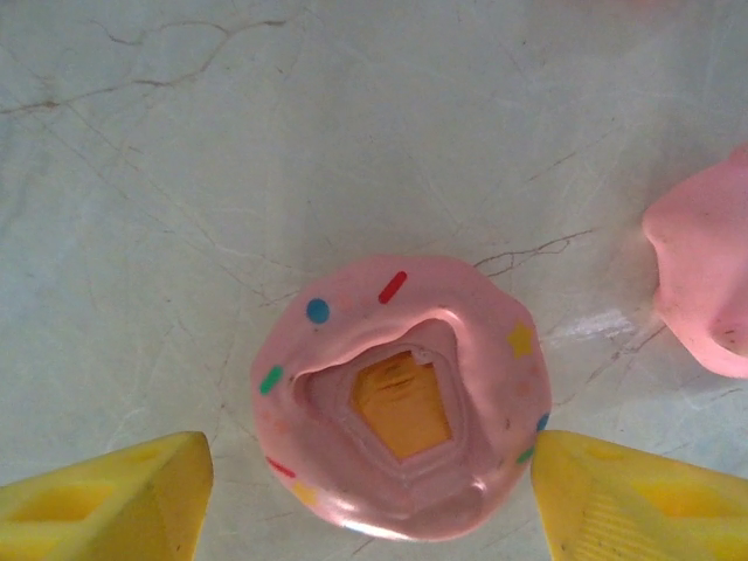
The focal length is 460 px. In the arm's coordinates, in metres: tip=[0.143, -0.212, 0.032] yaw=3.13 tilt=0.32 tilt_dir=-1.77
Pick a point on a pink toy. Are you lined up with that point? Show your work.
Pink toy: at (401, 394)
Spot straight below the gripper: (371, 455)
Gap right in the picture ≈ 0.007 m
Gap up in the picture ≈ 0.012 m
Picture right, in the arm's axes = (cos(yaw), sin(yaw)) = (cos(3.13), sin(3.13)) = (-1.000, 0.012)
Picture up, in the arm's axes = (-sin(yaw), cos(yaw)) = (-0.012, -1.000)
Move = gap right * picture right + gap up * picture up = 0.007 * (-1.000, 0.012) + 0.012 * (-0.012, -1.000) = (-0.007, -0.012) m
New position = tip + move = (0.143, -0.212) + (-0.007, -0.012) = (0.136, -0.224) m
Length of the move = sqrt((-0.007)^2 + (-0.012)^2) = 0.014 m
Lined up (within 0.02 m)? 0.014 < 0.02, so yes
